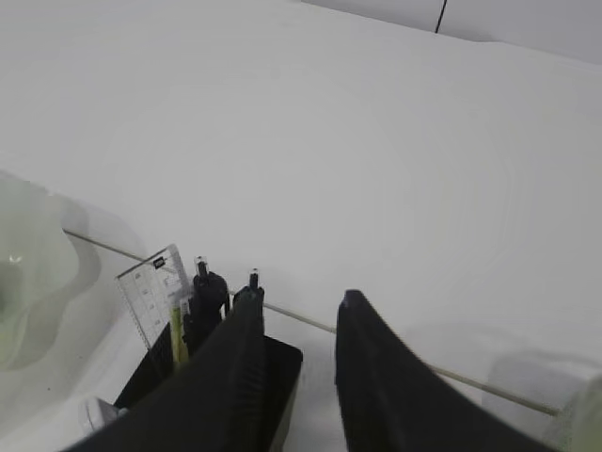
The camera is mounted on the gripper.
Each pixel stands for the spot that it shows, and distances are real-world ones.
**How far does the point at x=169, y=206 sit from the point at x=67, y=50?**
33.7 centimeters

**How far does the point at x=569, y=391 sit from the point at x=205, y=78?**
51.1 centimeters

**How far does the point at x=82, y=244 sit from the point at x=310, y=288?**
20.2 centimeters

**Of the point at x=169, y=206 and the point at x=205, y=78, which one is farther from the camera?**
the point at x=205, y=78

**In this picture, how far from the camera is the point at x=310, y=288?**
38.7 centimeters

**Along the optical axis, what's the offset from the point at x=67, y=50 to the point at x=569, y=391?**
-28.3 centimeters

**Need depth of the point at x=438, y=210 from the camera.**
46.1 centimeters

